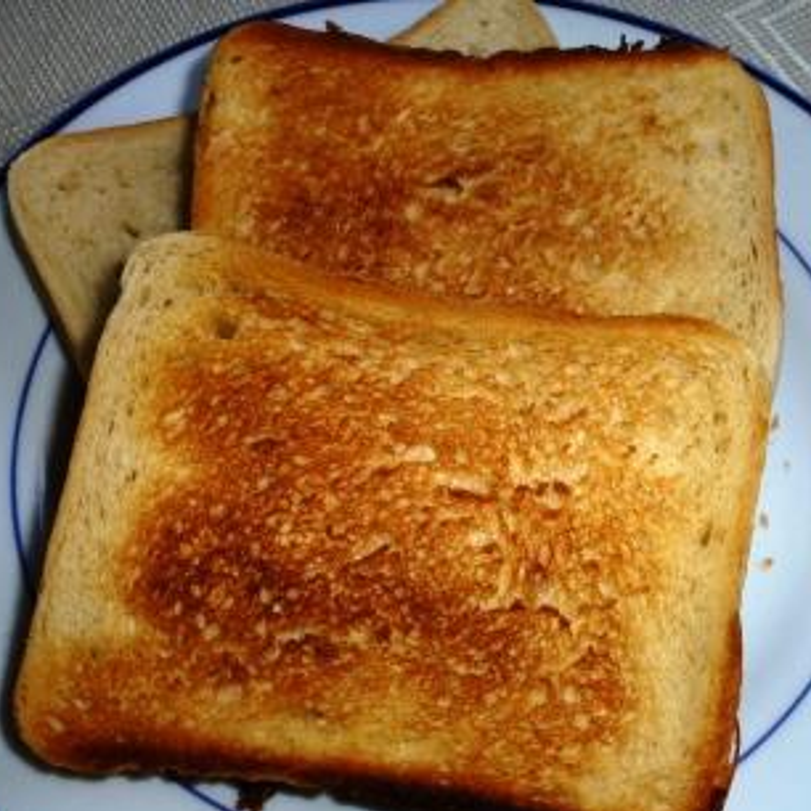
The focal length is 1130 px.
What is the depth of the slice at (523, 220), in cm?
24.2
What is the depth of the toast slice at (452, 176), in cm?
24.2
